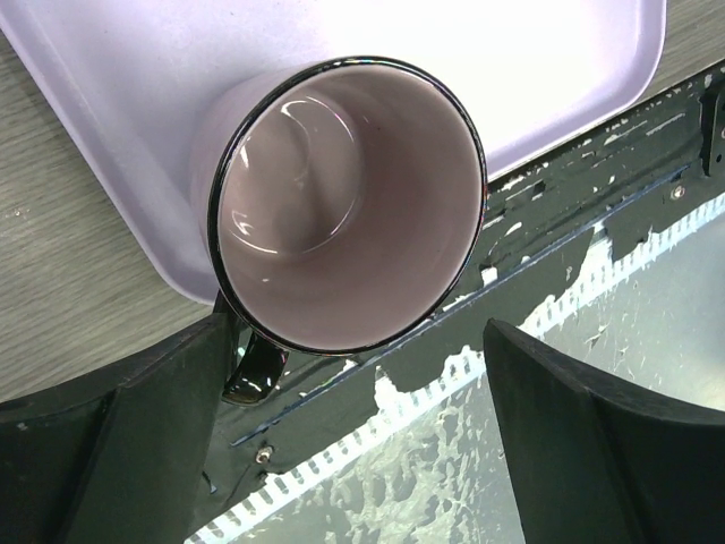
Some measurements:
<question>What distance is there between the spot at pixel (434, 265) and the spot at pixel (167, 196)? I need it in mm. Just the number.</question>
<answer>113</answer>
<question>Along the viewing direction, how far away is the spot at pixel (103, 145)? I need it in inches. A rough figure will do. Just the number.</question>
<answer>7</answer>
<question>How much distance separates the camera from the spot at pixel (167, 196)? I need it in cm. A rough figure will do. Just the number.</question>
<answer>18</answer>
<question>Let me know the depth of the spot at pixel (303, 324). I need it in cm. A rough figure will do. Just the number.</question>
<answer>15</answer>
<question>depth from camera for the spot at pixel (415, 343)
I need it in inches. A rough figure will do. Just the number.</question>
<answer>11</answer>
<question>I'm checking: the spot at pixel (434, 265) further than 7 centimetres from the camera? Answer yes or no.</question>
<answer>yes</answer>
